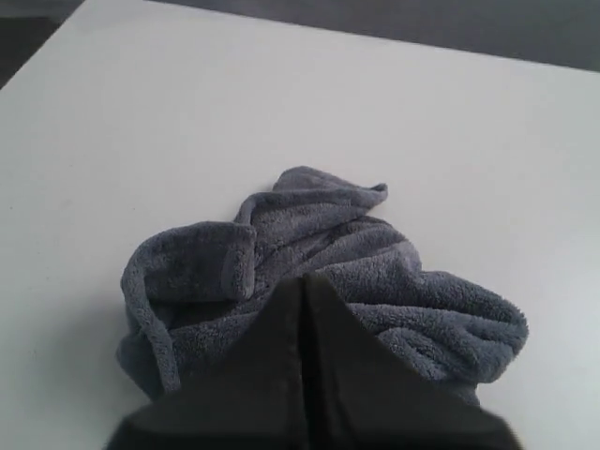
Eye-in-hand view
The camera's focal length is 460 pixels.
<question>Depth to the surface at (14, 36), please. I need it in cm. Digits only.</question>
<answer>126.4</answer>
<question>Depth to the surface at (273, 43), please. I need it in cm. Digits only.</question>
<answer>70.5</answer>
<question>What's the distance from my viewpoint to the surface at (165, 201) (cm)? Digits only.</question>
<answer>51.5</answer>
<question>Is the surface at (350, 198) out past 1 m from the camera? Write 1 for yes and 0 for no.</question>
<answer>0</answer>
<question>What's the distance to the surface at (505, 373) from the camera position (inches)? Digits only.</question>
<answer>16.1</answer>
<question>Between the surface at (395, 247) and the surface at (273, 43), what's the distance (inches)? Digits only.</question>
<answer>15.9</answer>
